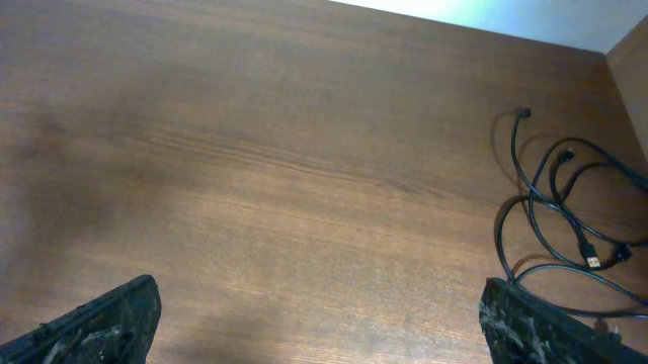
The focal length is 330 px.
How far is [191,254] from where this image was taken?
0.42 meters

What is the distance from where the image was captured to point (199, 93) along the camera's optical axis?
1.763 feet

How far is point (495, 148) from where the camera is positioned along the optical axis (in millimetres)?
549

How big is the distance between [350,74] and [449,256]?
1.151ft

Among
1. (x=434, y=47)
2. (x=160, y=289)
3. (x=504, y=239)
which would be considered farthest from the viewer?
(x=434, y=47)

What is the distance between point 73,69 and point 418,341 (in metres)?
0.66

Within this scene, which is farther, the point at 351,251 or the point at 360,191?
the point at 360,191

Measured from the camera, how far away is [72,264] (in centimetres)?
39.5

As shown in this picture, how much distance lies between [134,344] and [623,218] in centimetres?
67.3

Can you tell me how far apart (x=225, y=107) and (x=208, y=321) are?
1.044ft

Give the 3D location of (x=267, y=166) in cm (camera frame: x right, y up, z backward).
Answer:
(-7.9, 2.1, -48.6)

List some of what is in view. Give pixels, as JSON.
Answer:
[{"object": "cables", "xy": [537, 203]}]

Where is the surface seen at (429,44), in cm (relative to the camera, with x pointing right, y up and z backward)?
(21.7, 27.1, -65.5)

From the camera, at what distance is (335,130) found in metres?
0.53

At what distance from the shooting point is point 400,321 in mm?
405

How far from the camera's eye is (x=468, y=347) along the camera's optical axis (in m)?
0.40

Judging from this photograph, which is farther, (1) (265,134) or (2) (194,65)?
(2) (194,65)

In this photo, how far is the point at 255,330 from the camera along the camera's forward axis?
1.260ft
